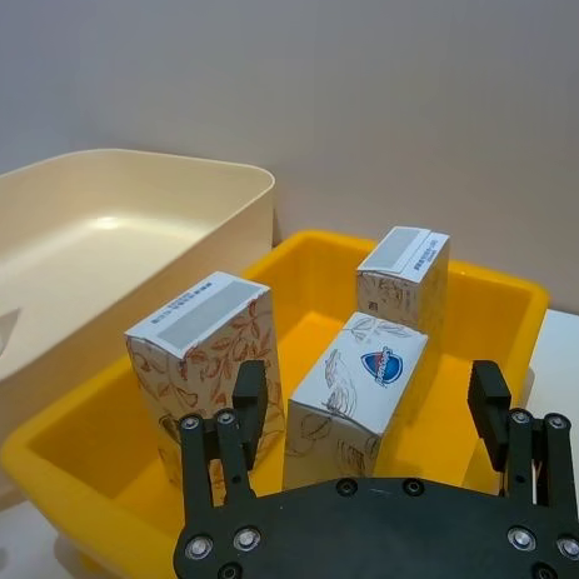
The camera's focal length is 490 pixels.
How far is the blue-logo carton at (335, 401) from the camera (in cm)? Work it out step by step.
Actual size ≈ 3.5 cm
Endpoints: (298, 385), (390, 425)
Size in the image = √((390 - 298)² + (425 - 385)²) = 100 px
Depth = focal length × actual size / size in the image = 490 × 3.5 / 100 = 17.1 cm
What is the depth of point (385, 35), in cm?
36.4
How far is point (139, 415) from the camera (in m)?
0.25
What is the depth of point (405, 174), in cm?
41.0
